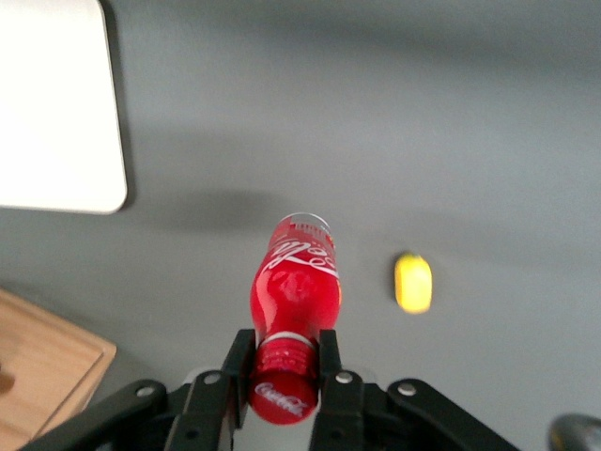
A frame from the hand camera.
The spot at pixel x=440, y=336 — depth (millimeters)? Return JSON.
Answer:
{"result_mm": 558}
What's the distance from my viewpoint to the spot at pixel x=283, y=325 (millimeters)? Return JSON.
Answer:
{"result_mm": 154}
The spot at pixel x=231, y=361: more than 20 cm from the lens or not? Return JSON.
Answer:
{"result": false}
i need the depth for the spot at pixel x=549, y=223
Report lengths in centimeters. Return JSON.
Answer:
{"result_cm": 48.2}
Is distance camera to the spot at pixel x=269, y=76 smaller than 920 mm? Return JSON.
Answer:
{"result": true}
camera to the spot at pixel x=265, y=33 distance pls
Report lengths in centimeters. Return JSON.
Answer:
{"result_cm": 40.4}
